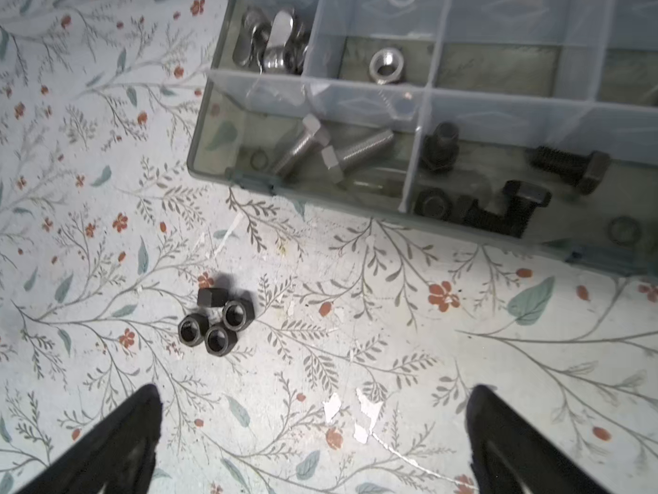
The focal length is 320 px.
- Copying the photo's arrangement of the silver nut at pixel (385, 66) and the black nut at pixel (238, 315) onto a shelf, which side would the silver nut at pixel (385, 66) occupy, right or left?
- Right
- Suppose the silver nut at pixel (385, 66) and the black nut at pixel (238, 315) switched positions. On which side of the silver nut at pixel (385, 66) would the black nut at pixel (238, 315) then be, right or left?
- Right
